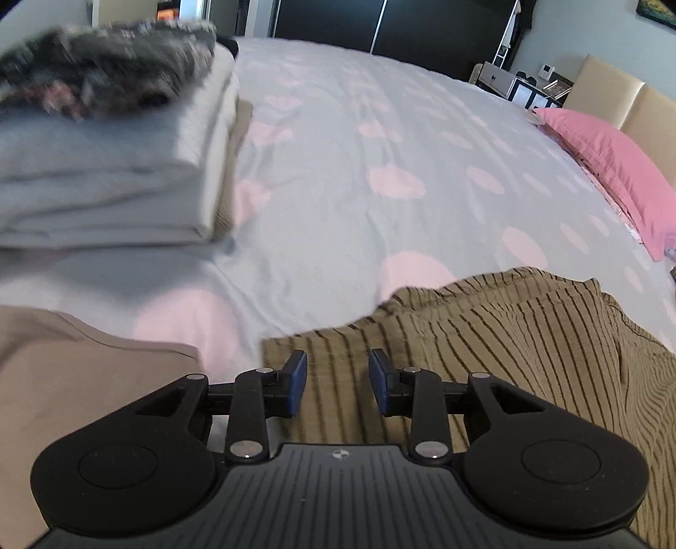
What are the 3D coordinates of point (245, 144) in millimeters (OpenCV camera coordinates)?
(-112, -164, 346)

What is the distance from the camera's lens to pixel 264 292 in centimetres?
21.6

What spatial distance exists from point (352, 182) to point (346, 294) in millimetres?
155

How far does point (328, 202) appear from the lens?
300 millimetres

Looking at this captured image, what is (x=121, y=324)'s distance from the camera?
0.171m

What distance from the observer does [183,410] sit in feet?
0.234

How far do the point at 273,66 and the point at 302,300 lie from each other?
2.317ft

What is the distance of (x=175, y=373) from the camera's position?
0.471 feet

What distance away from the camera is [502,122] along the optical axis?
809 millimetres

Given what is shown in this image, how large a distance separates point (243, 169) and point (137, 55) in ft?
0.727

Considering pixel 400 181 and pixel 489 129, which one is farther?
pixel 489 129

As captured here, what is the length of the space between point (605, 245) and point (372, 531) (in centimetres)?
65.8

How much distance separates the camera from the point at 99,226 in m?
0.176

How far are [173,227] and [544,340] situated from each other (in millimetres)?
308

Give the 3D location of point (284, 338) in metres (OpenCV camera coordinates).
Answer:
(-0.032, 0.033, 0.184)

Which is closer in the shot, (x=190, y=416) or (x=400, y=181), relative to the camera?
(x=190, y=416)

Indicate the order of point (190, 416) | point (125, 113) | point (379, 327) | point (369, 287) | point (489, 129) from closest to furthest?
point (190, 416) < point (125, 113) < point (379, 327) < point (369, 287) < point (489, 129)

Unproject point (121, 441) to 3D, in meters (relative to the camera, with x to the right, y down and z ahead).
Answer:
(-0.050, 0.037, 0.053)

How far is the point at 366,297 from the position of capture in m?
0.234

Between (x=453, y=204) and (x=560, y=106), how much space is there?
69.86 inches

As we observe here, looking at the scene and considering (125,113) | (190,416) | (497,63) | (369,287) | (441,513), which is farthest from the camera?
(497,63)

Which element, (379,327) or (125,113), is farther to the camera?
(379,327)

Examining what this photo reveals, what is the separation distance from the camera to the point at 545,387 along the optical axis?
8.04 inches
